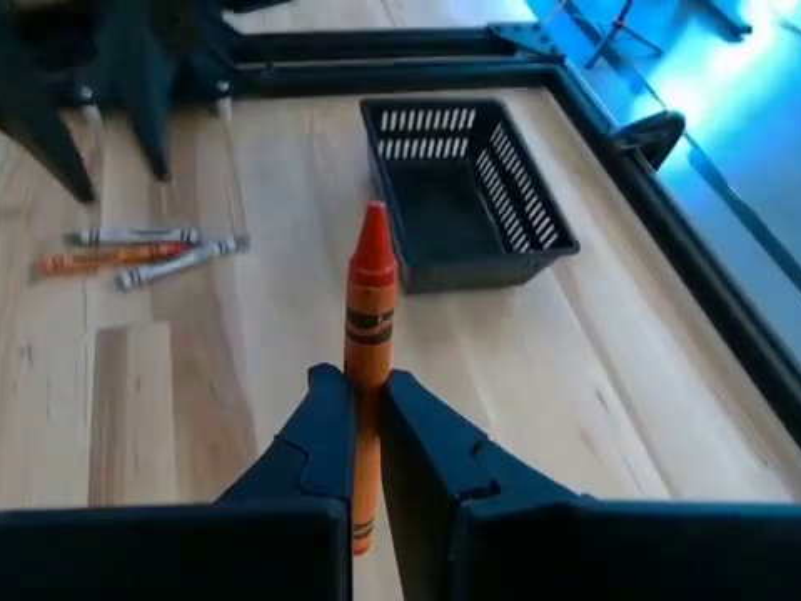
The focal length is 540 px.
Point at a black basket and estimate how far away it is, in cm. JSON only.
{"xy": [483, 232], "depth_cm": 40.2}
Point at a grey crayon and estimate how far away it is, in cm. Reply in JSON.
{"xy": [137, 276], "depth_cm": 35.1}
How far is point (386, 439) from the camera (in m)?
0.089
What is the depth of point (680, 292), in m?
0.386
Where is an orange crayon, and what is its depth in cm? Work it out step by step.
Position in the image: (70, 264)
Edge pixels: (41, 268), (190, 249)
Size in pixels = sqrt((190 - 41)^2 + (268 - 249)^2) = 150 px
Actual size: about 9.6 cm
Depth = focal length * actual size / size in pixels = 540 * 9.6 / 150 = 34.6 cm
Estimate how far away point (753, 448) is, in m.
0.319
